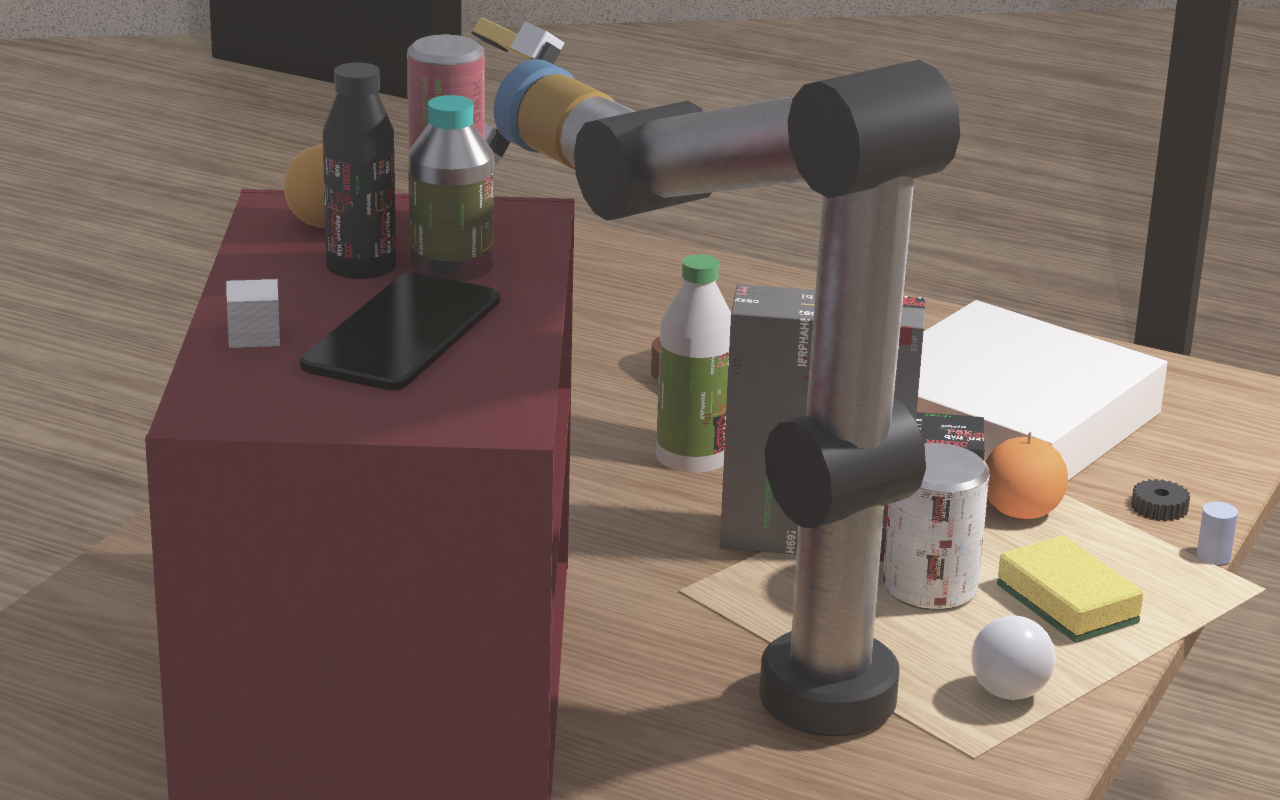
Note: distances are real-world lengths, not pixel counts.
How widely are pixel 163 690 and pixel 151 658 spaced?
0.28 meters

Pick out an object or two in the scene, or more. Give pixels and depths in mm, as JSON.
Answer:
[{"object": "box", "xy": [1037, 382], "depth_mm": 2239}, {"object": "phone", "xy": [400, 331], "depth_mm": 1678}]

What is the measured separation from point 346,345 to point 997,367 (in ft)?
2.57

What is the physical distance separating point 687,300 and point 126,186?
253.1cm

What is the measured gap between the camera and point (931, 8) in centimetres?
542.2

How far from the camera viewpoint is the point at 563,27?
528.9cm

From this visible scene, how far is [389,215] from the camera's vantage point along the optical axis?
1.76 meters

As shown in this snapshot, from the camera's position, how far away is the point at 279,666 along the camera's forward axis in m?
1.63

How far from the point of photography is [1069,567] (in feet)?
6.57

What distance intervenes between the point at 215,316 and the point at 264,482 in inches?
7.27

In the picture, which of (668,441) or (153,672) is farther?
(668,441)

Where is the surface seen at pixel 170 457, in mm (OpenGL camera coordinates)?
(-281, -34, -1560)

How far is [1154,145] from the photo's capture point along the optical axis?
4.79 metres

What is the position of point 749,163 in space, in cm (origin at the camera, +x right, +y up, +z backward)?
(7.4, 16.0, -176.7)

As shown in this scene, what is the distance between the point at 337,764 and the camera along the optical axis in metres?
1.66

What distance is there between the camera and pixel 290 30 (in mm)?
4951

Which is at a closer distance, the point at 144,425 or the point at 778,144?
the point at 778,144

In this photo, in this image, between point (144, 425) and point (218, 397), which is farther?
point (144, 425)
